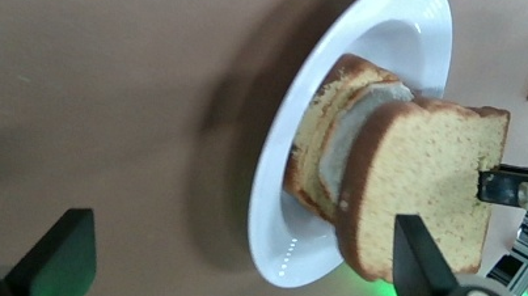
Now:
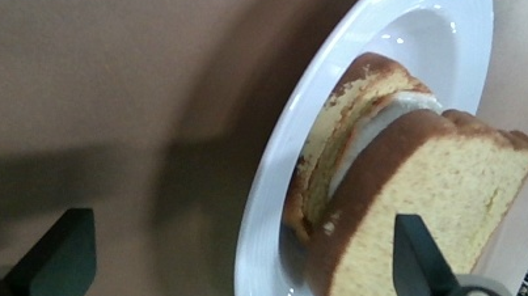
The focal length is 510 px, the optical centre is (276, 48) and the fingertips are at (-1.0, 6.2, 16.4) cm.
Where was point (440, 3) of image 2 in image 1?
[403, 14]
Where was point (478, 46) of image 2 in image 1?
[441, 40]
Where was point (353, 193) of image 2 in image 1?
[353, 172]
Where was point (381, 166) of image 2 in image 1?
[367, 146]
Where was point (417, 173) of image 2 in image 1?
[397, 146]
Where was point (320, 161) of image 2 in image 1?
[309, 147]
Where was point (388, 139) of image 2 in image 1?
[367, 125]
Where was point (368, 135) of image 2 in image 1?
[347, 123]
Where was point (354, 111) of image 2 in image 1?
[333, 107]
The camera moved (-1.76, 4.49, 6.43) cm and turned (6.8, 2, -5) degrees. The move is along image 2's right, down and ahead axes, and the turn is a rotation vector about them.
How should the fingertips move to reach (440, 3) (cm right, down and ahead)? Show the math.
In image 1: (403, 14)
Lens distortion: small
Corrected for the turn = (403, 14) rotated by (-6.8, -2, 5) degrees = (384, 85)
Disparity in y = 85 - 3 = 82 px
Pixels from centre = 85 - 48 = 37 px
Depth = (focal length * move down - pixels from centre * move ahead) / disparity = (510 * 4.49 - 37 * 6.43) / 82 = (2289.9 - 237.91) / 82 = 2051.99 / 82 = 25.0 cm
Right of the camera = (x - centre x) * depth / focal length = (440 - 276) * 25.0 / 510 = 8.0 cm
Down from the camera = (y - centre y) * depth / focal length = (3 - 48) * 25.0 / 510 = -2.2 cm
Offset = (right, down, depth) - fingertips = (8.0, -2.2, 25.0) - (-1.0, 6.2, 16.4) = (9.0, -8.4, 8.6) cm
Between the fingers? no
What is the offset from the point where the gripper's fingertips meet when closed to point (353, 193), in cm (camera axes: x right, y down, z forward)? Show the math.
In image 1: (353, 172)
Lens distortion: small
Corrected for the turn = (353, 172) rotated by (-6.8, -2, 5) degrees = (323, 243)
Disparity in y = 243 - 193 = 50 px
Pixels from centre = 243 - 48 = 195 px
Depth = (focal length * move down - pixels from centre * move ahead) / disparity = (510 * 4.49 - 195 * 6.43) / 50 = (2289.9 - 1253.85) / 50 = 1036.05 / 50 = 20.7 cm
Right of the camera = (x - centre x) * depth / focal length = (353 - 276) * 20.7 / 510 = 3.1 cm
Down from the camera = (y - centre y) * depth / focal length = (193 - 48) * 20.7 / 510 = 5.9 cm
Offset = (right, down, depth) - fingertips = (3.1, 5.9, 20.7) - (-1.0, 6.2, 16.4) = (4.1, -0.3, 4.3) cm
Between the fingers? no
